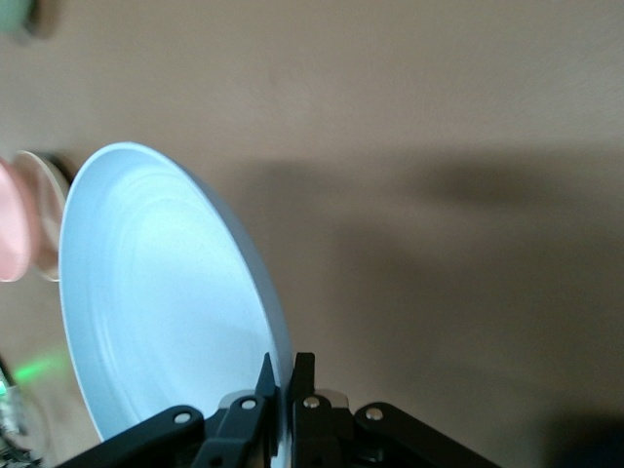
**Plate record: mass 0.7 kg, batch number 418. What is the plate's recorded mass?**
The plate's recorded mass is 0.7 kg.

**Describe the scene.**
A black gripper holds a light blue plate by its rim above a plain beige surface. Part of a pink, rounded object and a pale one beside it show at the left edge, near a green glow. Soft shadows fall across the right side.

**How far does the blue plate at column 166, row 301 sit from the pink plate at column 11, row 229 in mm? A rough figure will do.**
~492 millimeters

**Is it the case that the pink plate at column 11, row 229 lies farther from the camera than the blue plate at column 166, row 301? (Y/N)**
Y

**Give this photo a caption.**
A black gripper grasps a pale blue plate over a beige surface.

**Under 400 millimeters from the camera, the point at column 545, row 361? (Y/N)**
Y

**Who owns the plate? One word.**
Unknown

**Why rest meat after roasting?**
Resting lets the juices settle so that less liquid runs out when the meat is cut.

